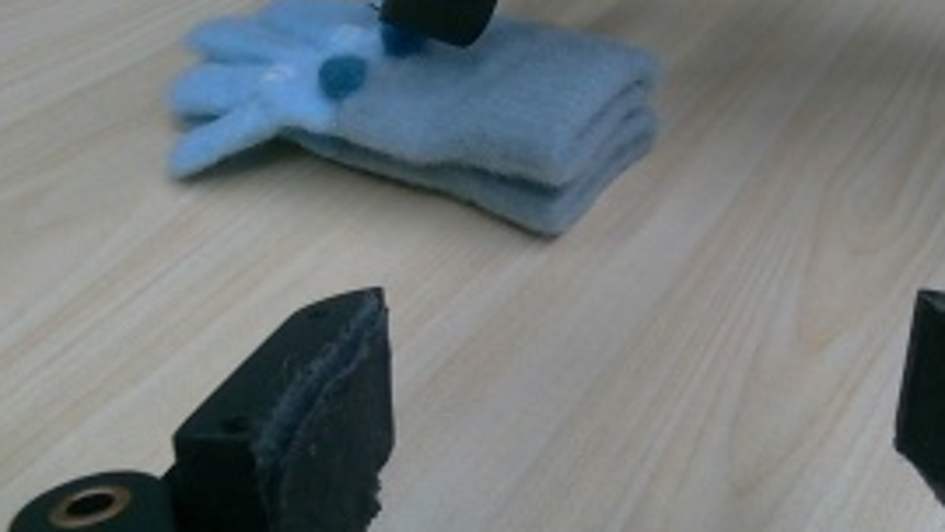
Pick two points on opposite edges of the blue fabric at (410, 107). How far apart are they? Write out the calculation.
True size ≈ 13.2 cm
Edge pixels: (188, 73), (648, 145)
Size in the image = √((648 - 188)² + (145 - 73)²) = 466 px
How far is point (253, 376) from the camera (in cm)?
7.6
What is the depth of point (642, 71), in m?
0.204
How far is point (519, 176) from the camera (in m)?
0.188
